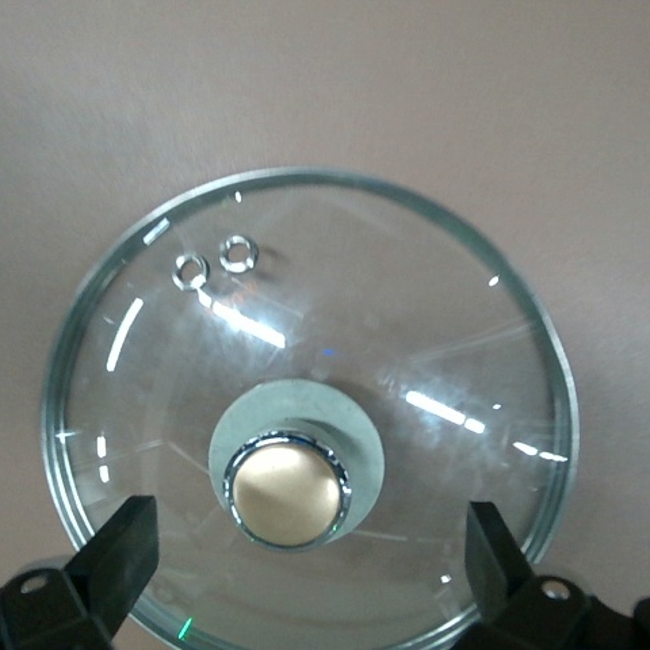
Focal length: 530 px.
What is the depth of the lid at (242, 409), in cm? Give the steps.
True size ≈ 24.2 cm
Edge pixels: (44, 409), (574, 409)
Apparent size = 574 - 44 = 530 px
Depth = focal length * true size / apparent size = 530 * 24.2 / 530 = 24.2 cm
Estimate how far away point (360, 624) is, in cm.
25.4
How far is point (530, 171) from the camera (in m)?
0.222
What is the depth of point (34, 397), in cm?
24.1
